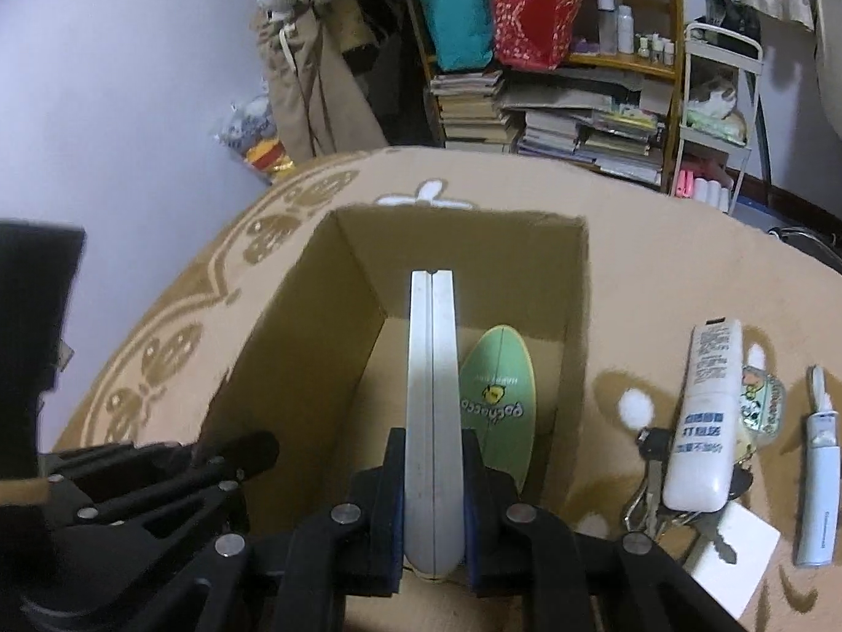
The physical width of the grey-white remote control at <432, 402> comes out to 0.6 inches.
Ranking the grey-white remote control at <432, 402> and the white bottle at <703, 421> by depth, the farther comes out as the white bottle.
